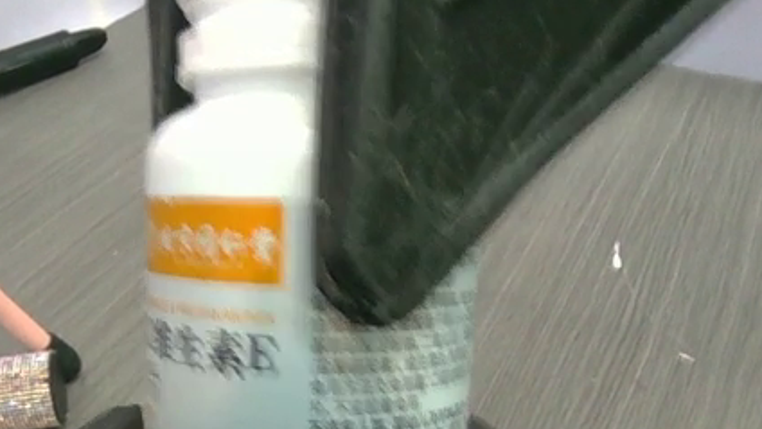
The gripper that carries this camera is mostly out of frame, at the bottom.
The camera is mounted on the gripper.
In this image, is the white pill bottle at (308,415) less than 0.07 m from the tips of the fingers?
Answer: yep
